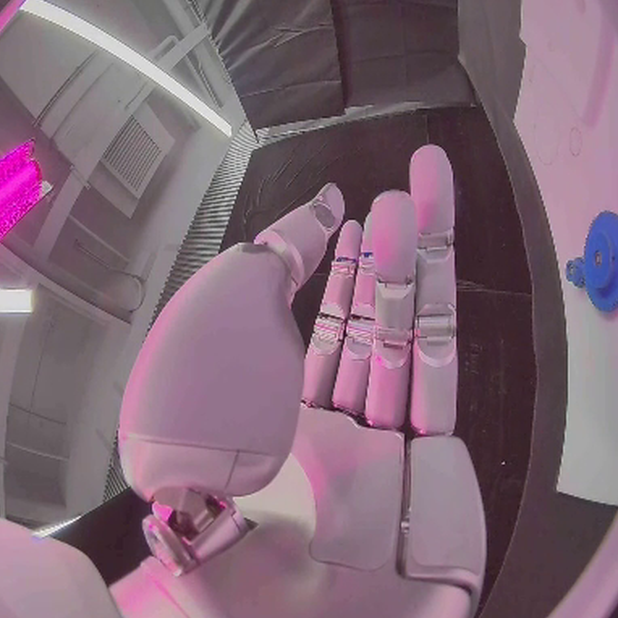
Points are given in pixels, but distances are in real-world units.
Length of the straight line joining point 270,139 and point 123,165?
roughly 115.7 centimeters

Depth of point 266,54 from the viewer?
roughly 83.4 centimeters

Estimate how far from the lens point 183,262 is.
roughly 120.1 centimeters

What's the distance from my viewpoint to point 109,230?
roughly 114.5 centimeters

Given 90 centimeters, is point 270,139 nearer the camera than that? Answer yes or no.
no

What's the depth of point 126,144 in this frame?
roughly 110.1 centimeters

